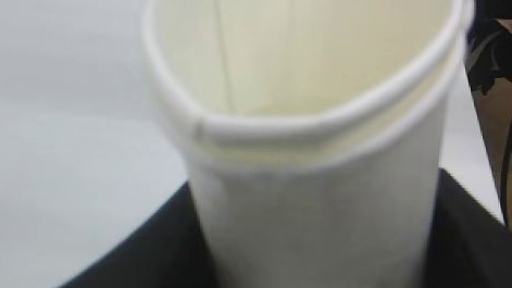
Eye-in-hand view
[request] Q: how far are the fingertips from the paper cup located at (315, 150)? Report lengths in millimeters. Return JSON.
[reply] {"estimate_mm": 52}
